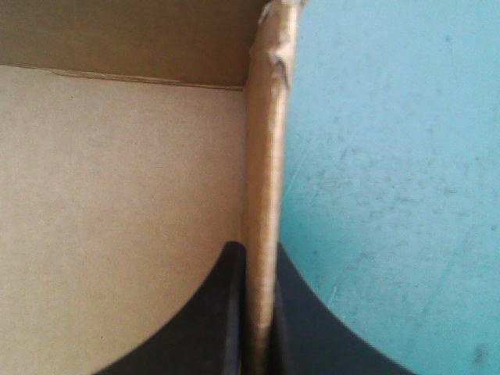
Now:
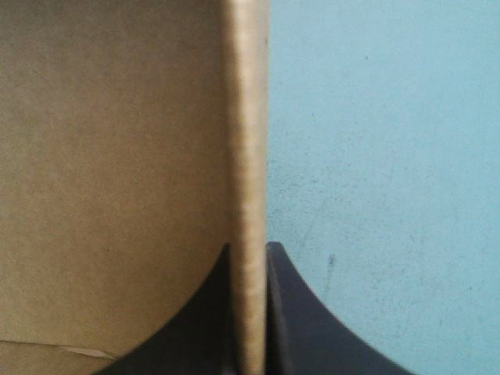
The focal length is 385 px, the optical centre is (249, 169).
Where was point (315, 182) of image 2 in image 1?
[453, 189]
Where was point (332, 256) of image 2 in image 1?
[483, 351]
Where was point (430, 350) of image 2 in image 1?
out of view
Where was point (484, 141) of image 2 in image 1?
out of view
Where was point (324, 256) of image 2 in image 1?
[466, 351]
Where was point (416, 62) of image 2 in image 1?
out of view
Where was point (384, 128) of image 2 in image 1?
out of view
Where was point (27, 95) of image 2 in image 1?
out of view
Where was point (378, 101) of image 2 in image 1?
out of view
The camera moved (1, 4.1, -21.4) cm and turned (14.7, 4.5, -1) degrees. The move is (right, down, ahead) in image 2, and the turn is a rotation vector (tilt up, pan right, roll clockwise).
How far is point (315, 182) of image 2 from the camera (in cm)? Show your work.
Same point in image 1: (453, 189)
Lens distortion: small
Corrected for the turn = (453, 189) rotated by (-14.7, -4.5, 1) degrees = (423, 292)
Parallax in y = 292 - 182 = 110 px
Pixels from centre = 292 - 169 = 123 px
Depth = (focal length * move down - pixels from centre * move ahead) / parallax = (385 * 4.1 - 123 * (-21.4)) / 110 = (1578.5 - (-2632.2)) / 110 = 4210.7 / 110 = 38.3 cm
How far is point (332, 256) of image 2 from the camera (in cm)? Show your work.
Same point in image 1: (483, 351)
Lens distortion: small
Corrected for the turn = (483, 351) rotated by (-14.7, -4.5, 1) degrees = (475, 483)
Parallax in y = 483 - 256 = 227 px
Pixels from centre = 483 - 169 = 314 px
Depth = (focal length * move down - pixels from centre * move ahead) / parallax = (385 * 4.1 - 314 * (-21.4)) / 227 = (1578.5 - (-6719.6)) / 227 = 8298.1 / 227 = 36.6 cm
